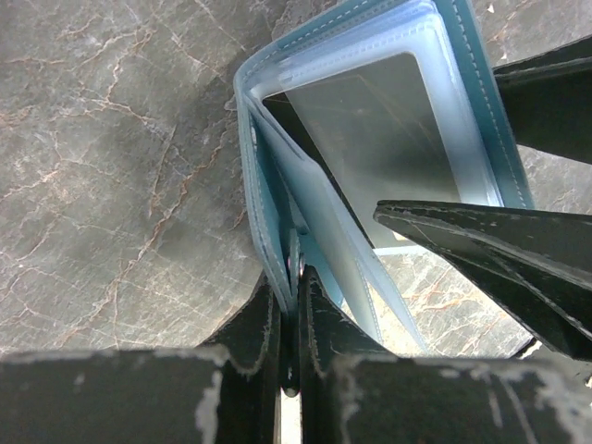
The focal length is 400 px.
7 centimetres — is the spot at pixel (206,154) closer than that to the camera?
No.
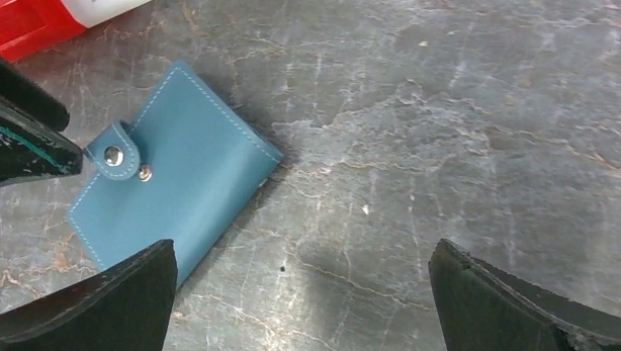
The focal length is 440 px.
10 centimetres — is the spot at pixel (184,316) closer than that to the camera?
No.
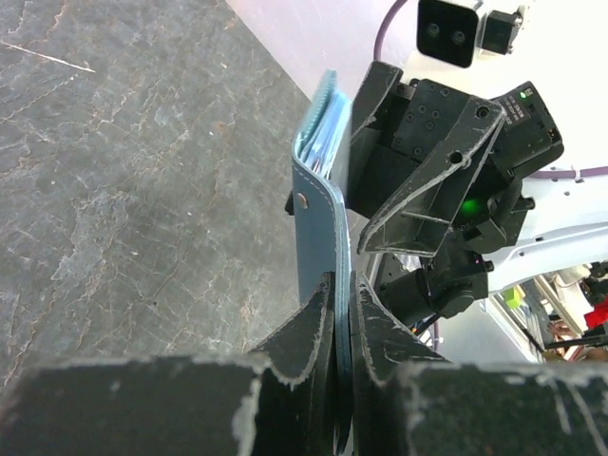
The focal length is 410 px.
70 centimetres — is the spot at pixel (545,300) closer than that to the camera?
No.
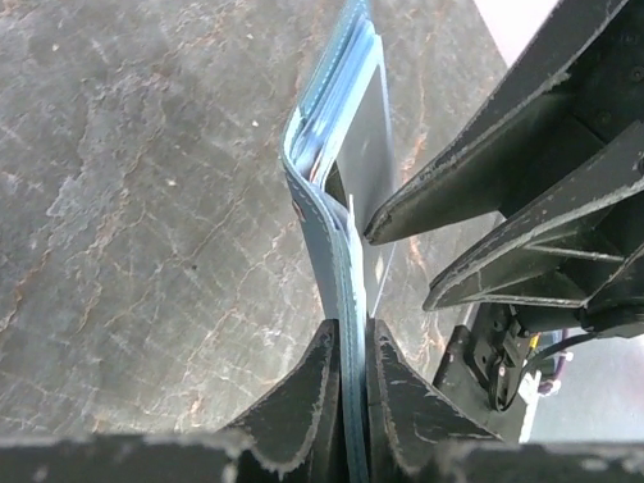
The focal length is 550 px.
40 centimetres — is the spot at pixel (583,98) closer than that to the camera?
Yes.
